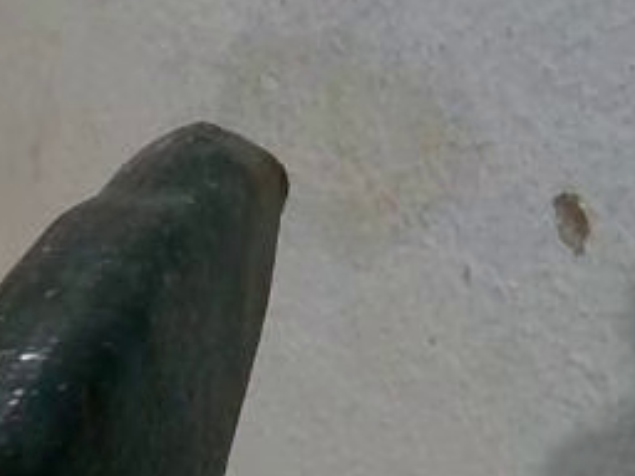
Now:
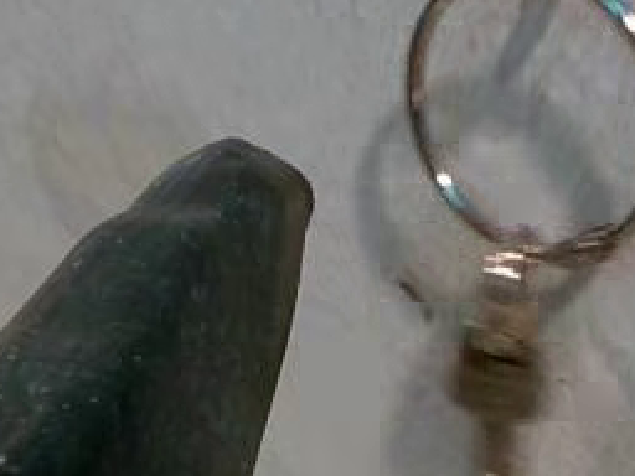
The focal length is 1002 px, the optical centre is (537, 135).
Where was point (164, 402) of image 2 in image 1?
on the gripper
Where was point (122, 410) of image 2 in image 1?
on the gripper
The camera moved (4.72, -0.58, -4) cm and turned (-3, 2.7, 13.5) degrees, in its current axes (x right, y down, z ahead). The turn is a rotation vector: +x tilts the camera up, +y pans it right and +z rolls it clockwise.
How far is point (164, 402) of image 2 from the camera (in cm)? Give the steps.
Match in image 1: it moves with the camera, so can't triangulate
Depth by eye ~ 6.6 cm
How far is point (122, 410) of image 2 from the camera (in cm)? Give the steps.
Match in image 1: it moves with the camera, so can't triangulate
Depth by eye ~ 6.1 cm
